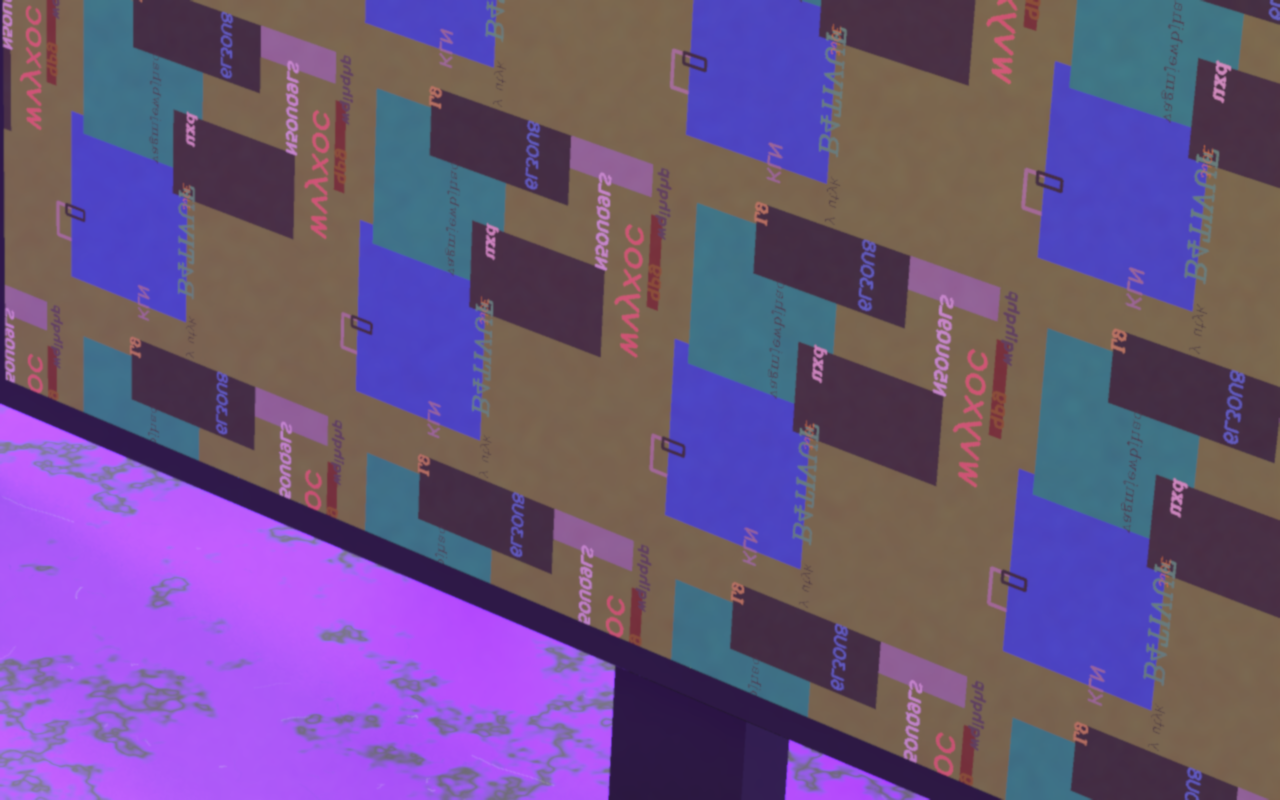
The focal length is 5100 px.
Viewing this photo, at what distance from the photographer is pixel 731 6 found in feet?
5.10

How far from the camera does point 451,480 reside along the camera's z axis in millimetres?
1696

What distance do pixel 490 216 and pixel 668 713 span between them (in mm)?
176

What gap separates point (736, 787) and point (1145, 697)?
0.18m

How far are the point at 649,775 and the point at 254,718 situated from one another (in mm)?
282

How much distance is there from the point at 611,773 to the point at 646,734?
0.97 inches

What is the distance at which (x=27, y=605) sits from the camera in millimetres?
2008

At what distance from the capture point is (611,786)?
170.8 cm

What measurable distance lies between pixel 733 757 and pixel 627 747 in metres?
0.05

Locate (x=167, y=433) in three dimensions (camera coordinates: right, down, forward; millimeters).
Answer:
(-165, 12, 1778)

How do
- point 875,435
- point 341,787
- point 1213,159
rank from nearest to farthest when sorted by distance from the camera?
point 1213,159
point 875,435
point 341,787

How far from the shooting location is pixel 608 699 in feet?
6.43

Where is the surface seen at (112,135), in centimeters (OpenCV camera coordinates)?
(-18.1, -9.1, 174.7)

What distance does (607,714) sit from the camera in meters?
1.95

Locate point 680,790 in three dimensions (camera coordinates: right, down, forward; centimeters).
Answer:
(1.3, 12.9, 168.8)

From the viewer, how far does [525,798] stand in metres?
1.89

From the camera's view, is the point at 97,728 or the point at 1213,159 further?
the point at 97,728

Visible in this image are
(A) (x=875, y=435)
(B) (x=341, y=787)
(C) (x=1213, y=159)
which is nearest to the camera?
(C) (x=1213, y=159)

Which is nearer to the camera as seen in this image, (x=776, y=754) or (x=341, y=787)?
(x=776, y=754)

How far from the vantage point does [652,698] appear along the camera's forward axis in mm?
1683

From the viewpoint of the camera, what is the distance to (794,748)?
1.93 meters

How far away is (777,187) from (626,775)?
0.24 meters

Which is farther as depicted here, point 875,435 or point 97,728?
point 97,728
